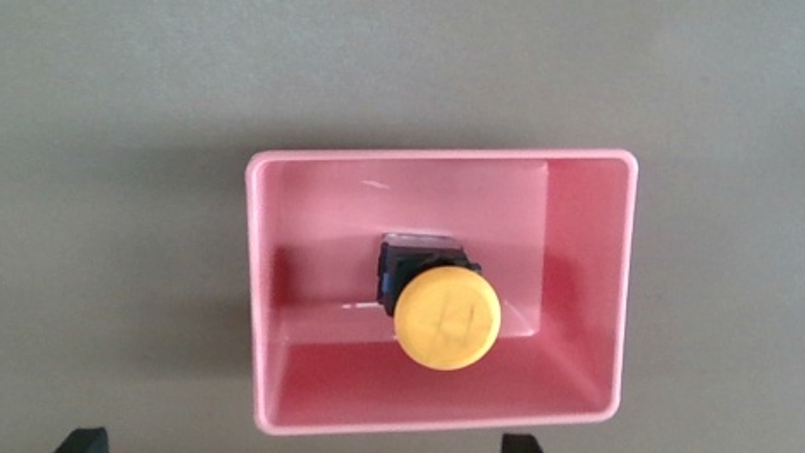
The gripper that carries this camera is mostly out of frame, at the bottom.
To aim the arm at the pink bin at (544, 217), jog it four inches right and one inch up.
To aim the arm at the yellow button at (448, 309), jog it two inches right and one inch up.
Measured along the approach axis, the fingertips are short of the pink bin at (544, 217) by six inches.
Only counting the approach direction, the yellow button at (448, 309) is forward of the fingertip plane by three inches.
